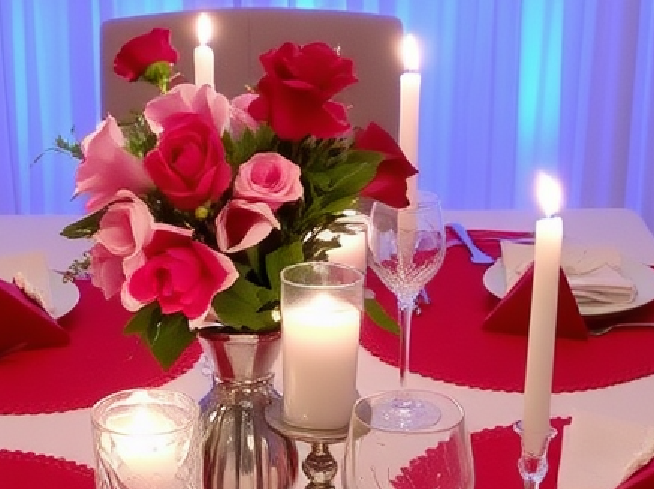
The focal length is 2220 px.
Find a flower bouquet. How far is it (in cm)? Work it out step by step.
Location: (225, 189)
Edge pixels: (95, 283), (353, 82)
Apparent size = sqrt((353 - 95)^2 + (283 - 82)^2) = 327 px
Actual size ≈ 23.0 cm
Depth = focal length * actual size / apparent size = 2220 * 23.0 / 327 = 156.1 cm
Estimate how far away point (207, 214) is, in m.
1.563
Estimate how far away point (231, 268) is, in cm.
153.2
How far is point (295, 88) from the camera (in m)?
1.560
